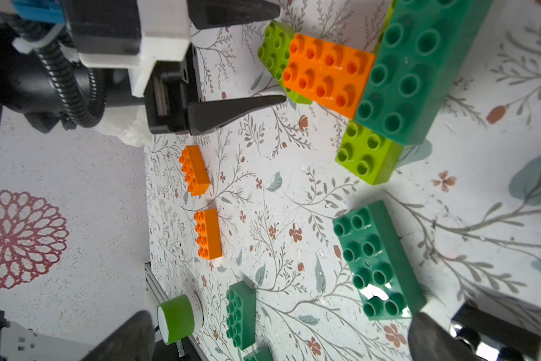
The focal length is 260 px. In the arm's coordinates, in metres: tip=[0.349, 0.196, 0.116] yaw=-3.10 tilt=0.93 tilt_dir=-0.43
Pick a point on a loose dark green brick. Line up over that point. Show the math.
Loose dark green brick: pixel (376, 259)
Where the gripper would land: (404, 262)
Error right in the picture ≈ -0.014 m
Error up in the picture ≈ 0.000 m
Picture right, in the arm's axes = (cos(yaw), sin(yaw)) = (cos(-3.10), sin(-3.10)) = (-0.999, -0.042)
Picture up, in the arm's axes = (-sin(yaw), cos(yaw)) = (0.042, -0.999)
Move = error right × picture right + error up × picture up = -0.014 × (-0.999, -0.042) + 0.000 × (0.042, -0.999) = (0.014, 0.001) m
Goal = tip + move = (0.349, 0.196) + (0.014, 0.001) = (0.363, 0.197) m
Length of the move = √(0.014² + 0.001²) = 0.014 m
Lined up before moving (within 0.02 m)? 0.014 < 0.02, so yes
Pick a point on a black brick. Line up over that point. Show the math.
Black brick: pixel (493, 347)
Where the gripper would land: (404, 262)
Error right in the picture ≈ 0.044 m
Error up in the picture ≈ -0.024 m
Picture right, in the arm's axes = (cos(yaw), sin(yaw)) = (cos(-3.10), sin(-3.10)) = (-0.999, -0.042)
Picture up, in the arm's axes = (-sin(yaw), cos(yaw)) = (0.042, -0.999)
Move = error right × picture right + error up × picture up = 0.044 × (-0.999, -0.042) + (-0.024) × (0.042, -0.999) = (-0.045, 0.022) m
Goal = tip + move = (0.349, 0.196) + (-0.045, 0.022) = (0.304, 0.218) m
Length of the move = √((-0.045)² + 0.022²) = 0.050 m
Lined up before moving (within 0.02 m)? 0.050 ≥ 0.02, so no
